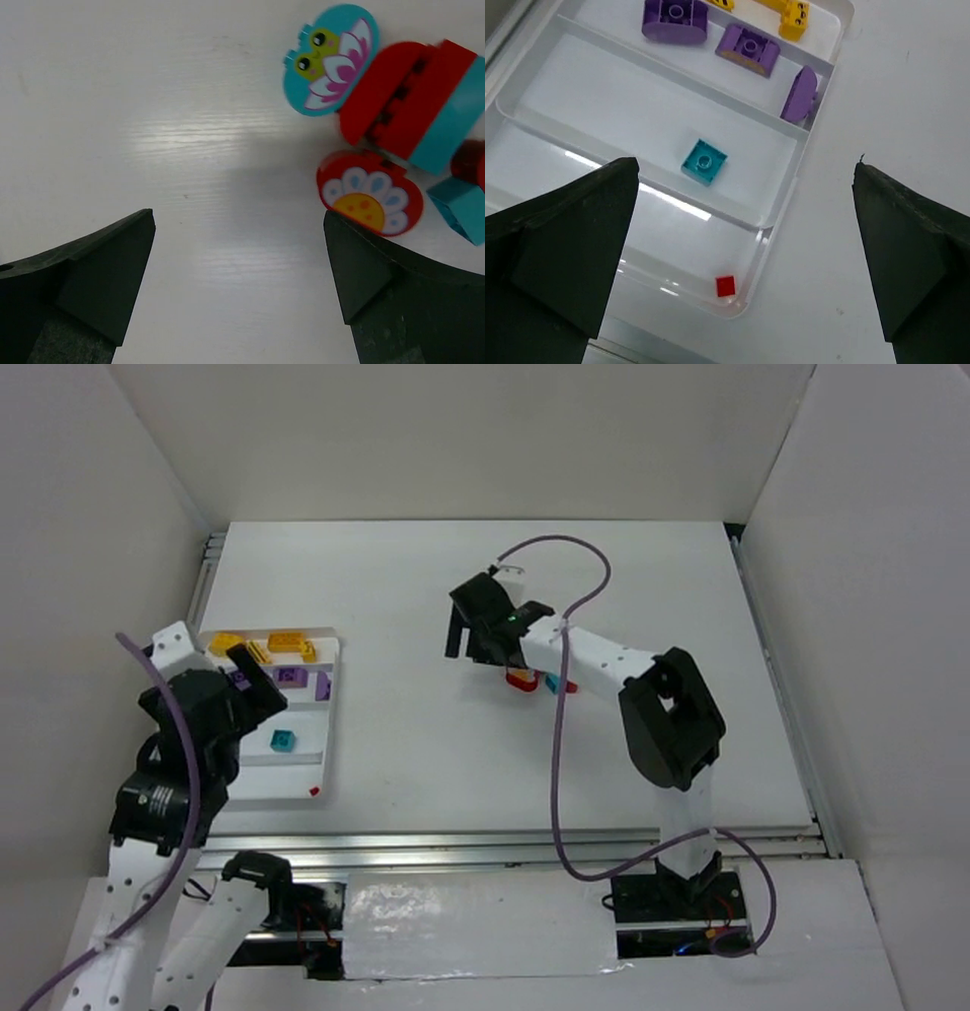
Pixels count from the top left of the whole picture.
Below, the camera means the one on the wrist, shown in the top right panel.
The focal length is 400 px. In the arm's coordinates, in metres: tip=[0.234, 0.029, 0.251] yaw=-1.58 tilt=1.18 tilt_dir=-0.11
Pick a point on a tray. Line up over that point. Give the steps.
Tray: at (844, 8)
Going straight down, the gripper lands at: (695, 213)
Offset right in the picture ≈ 0.153 m
Offset up in the picture ≈ 0.226 m
Picture right, in the arm's axes = (cos(yaw), sin(yaw)) = (cos(-1.58), sin(-1.58)) = (-0.009, -1.000)
Picture up, in the arm's axes = (-sin(yaw), cos(yaw)) = (1.000, -0.009)
Move = offset right * picture right + offset up * picture up = 0.153 * (-0.009, -1.000) + 0.226 * (1.000, -0.009) = (0.225, -0.155) m
New position = tip + move = (0.234, 0.029) + (0.225, -0.155) = (0.459, -0.126) m
Length of the move = sqrt(0.225^2 + (-0.155)^2) = 0.273 m
Lined up before the move (within 0.02 m)? 0.273 >= 0.02, so no
